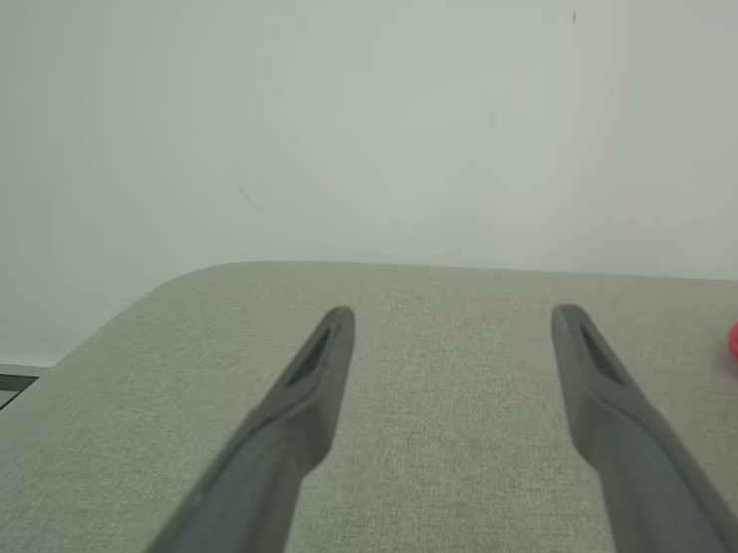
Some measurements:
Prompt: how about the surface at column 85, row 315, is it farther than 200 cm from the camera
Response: No

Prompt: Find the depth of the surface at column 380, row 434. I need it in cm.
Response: 27.9

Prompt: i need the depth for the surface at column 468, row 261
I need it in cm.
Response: 67.0

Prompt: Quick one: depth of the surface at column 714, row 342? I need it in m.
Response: 0.328

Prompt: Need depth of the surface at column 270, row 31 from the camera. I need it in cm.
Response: 61.0

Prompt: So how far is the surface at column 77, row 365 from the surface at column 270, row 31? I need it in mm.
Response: 429

